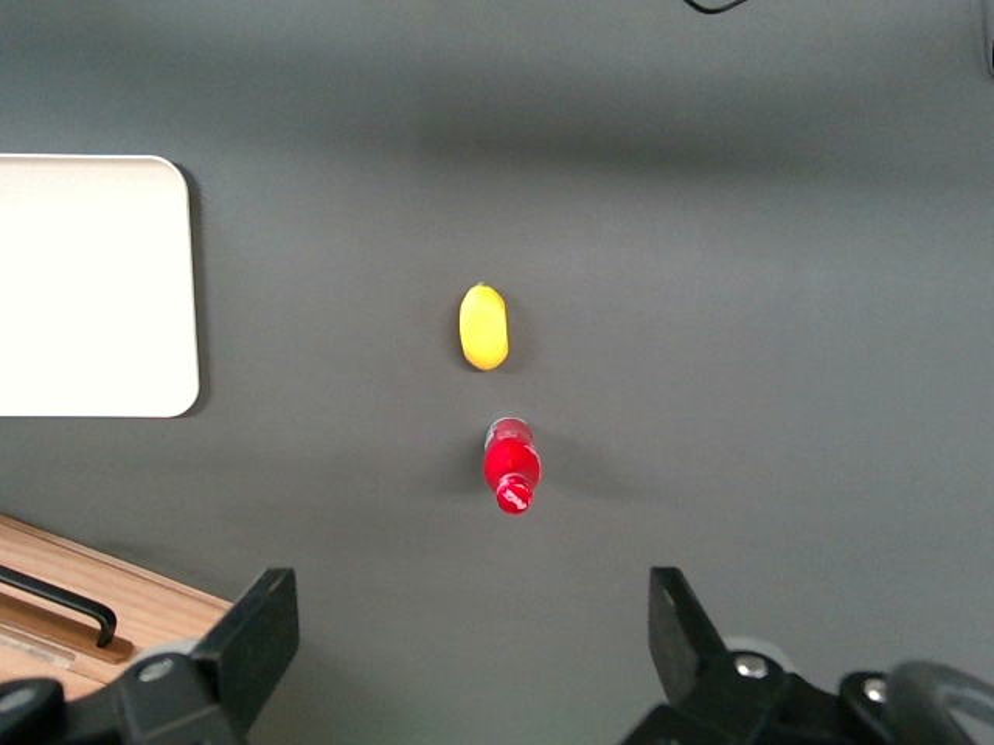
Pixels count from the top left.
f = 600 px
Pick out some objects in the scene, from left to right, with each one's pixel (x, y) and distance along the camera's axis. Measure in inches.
1. wooden box: [38, 637]; 20.3 in
2. white tray: [98, 318]; 24.4 in
3. yellow lemon: [483, 331]; 22.9 in
4. red bottle: [511, 463]; 19.6 in

